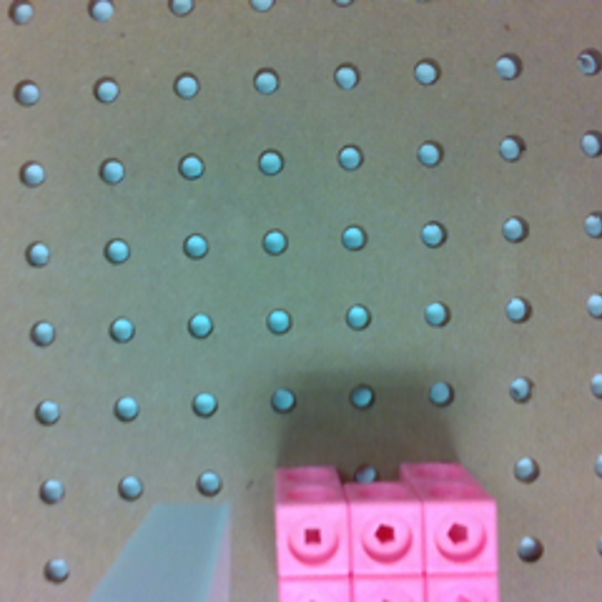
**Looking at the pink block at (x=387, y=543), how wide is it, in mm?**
That'd be about 19 mm.

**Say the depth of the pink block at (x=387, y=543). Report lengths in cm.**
I'd say 21 cm.

